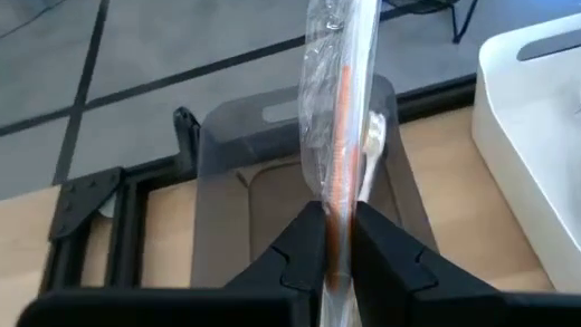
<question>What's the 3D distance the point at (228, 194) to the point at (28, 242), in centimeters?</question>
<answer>19.5 centimeters or so.</answer>
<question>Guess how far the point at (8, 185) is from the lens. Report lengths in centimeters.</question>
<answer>Roughly 161.0 centimeters from the viewpoint.</answer>
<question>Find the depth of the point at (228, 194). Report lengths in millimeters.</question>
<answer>322 millimeters, roughly.</answer>
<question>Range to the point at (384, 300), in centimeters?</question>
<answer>It's 7.0 centimeters away.</answer>
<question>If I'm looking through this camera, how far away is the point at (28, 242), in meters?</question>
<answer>It's about 0.341 meters away.</answer>
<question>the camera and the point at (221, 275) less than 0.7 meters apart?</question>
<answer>Yes</answer>
